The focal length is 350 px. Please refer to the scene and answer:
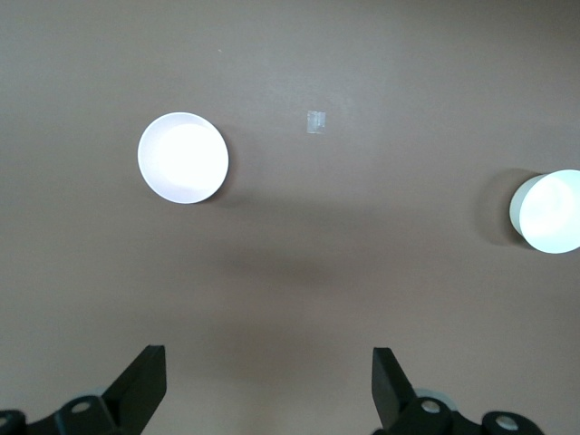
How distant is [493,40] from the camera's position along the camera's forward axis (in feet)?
1.545

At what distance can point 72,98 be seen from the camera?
1.603 ft

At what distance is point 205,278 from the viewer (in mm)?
553

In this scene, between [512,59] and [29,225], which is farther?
[29,225]

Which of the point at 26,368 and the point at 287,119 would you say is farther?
the point at 26,368

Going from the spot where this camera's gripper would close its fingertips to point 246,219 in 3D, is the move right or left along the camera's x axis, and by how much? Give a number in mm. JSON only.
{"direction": "left", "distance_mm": 59}

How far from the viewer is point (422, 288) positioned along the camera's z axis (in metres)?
0.557

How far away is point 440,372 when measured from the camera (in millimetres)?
591

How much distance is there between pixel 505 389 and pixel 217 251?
0.543m

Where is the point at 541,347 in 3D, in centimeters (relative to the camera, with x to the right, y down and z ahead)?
(41.5, 21.1, 58.1)

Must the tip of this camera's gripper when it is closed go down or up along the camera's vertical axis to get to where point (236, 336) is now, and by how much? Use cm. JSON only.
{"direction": "down", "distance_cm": 12.7}

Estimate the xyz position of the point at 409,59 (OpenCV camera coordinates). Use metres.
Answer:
(0.159, -0.222, 0.477)

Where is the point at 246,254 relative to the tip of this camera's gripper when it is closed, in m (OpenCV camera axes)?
(-0.061, -0.012, 0.380)

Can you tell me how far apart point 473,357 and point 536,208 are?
0.862 feet

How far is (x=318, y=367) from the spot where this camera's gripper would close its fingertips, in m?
0.464

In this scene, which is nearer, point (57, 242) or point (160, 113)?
point (160, 113)

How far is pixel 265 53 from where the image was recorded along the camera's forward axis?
1.561 feet

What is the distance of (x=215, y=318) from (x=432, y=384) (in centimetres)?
38.6

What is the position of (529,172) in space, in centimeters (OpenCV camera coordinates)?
(34.9, -7.2, 51.3)

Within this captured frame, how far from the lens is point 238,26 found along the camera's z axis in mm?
467

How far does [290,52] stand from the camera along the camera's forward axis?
1.559 ft

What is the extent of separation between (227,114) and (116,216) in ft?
0.748

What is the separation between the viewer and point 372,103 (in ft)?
1.609

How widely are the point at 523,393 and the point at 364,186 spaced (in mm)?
463

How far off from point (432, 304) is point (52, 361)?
640 mm

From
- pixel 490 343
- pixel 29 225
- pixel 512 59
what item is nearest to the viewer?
pixel 512 59

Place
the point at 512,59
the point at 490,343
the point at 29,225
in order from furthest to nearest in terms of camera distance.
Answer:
the point at 490,343, the point at 29,225, the point at 512,59
